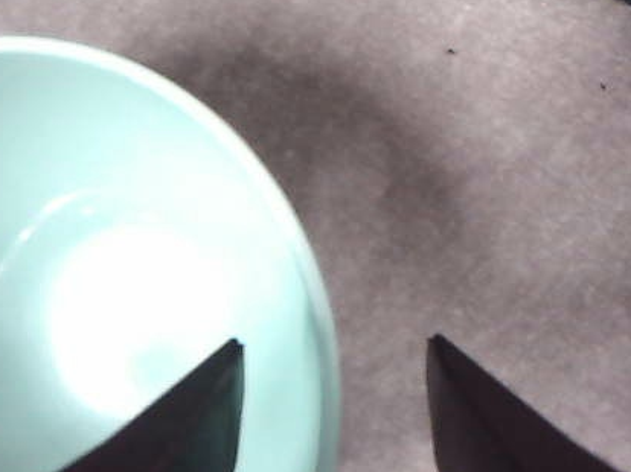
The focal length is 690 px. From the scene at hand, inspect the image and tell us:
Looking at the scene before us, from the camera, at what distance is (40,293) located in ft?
0.551

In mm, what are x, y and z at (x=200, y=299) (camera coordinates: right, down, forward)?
(-27, 15, 161)

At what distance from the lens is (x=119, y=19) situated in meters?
0.174

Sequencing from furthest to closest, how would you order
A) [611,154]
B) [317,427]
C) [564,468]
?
[611,154]
[317,427]
[564,468]

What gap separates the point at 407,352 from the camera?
0.521ft

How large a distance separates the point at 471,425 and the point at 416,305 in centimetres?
6.6

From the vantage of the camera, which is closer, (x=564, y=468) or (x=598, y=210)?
(x=564, y=468)

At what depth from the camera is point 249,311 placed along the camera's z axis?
152 millimetres

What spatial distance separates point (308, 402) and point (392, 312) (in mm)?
46

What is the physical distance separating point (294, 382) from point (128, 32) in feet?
0.331

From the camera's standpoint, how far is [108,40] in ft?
0.571

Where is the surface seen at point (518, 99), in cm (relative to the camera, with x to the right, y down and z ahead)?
(4.6, -3.1, 15.4)

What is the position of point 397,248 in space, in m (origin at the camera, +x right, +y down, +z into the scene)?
(0.019, 0.003, 0.159)

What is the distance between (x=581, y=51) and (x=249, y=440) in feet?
0.362

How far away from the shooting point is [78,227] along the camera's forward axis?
0.535ft

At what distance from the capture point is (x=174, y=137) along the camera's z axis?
0.434 feet

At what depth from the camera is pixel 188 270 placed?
160 millimetres

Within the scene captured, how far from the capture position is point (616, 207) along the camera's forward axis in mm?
149

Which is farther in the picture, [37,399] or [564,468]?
[37,399]

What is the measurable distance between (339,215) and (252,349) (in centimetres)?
3.7

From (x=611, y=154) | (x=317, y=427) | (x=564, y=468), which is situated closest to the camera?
(x=564, y=468)

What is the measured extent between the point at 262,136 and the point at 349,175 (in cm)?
2.4

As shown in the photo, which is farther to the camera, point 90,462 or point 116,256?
point 116,256
